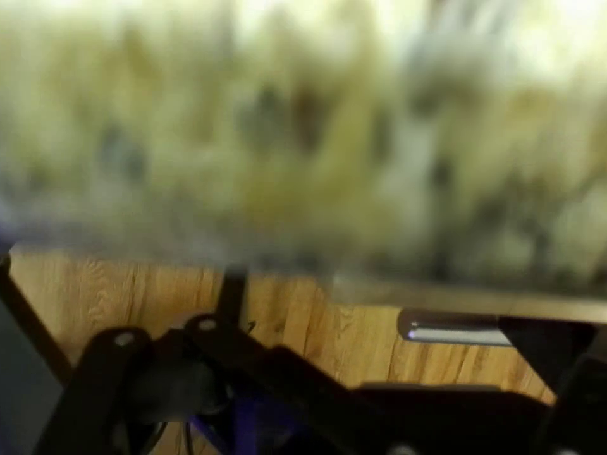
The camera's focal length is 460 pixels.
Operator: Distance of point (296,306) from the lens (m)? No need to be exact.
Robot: about 1.02 meters
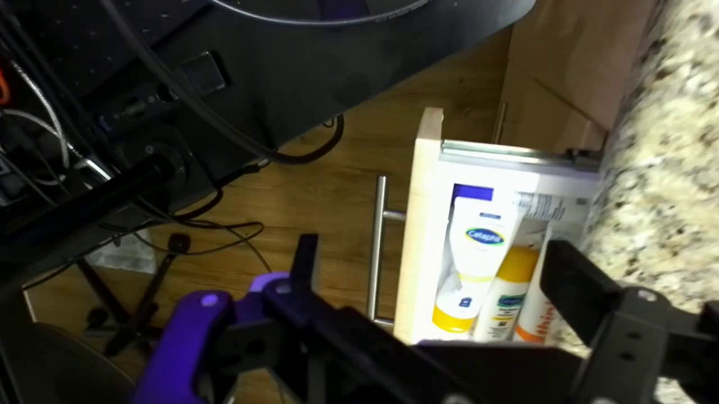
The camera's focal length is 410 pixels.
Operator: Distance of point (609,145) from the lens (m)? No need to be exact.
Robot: about 0.27 meters
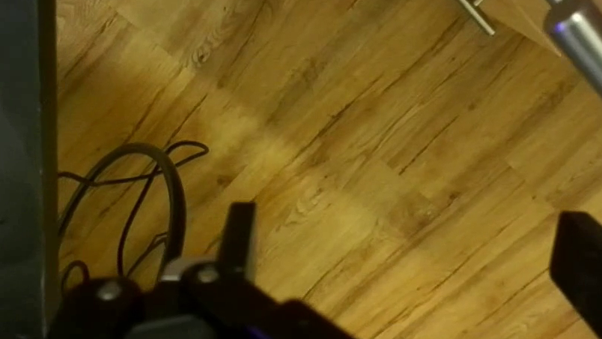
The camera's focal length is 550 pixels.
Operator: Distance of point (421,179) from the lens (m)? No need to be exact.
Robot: about 1.03 meters
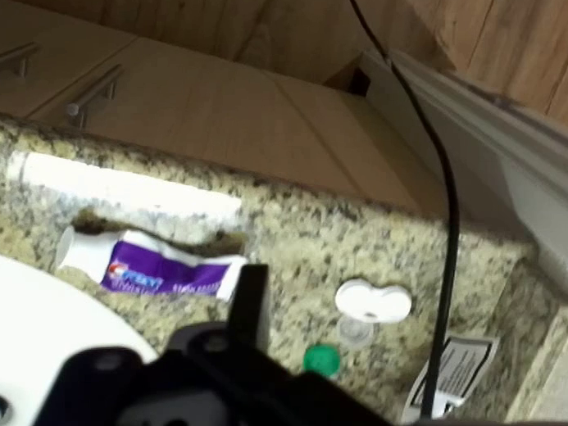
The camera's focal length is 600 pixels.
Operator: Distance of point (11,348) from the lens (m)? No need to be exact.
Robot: about 0.63 meters
